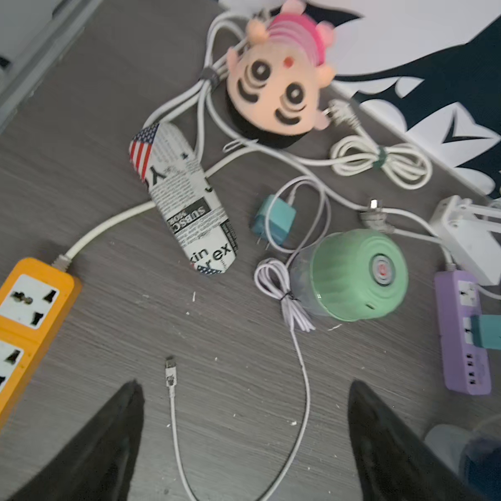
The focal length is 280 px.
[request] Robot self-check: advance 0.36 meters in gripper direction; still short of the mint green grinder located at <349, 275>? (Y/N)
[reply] N
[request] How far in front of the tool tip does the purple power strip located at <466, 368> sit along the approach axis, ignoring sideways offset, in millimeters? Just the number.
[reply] 201
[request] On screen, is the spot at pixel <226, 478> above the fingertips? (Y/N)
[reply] N
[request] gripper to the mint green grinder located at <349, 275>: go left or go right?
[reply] right
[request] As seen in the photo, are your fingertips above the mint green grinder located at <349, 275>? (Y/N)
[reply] N
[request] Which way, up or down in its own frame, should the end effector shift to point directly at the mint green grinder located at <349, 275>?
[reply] down
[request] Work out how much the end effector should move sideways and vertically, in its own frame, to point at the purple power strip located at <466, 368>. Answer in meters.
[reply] right 0.306 / down 0.224
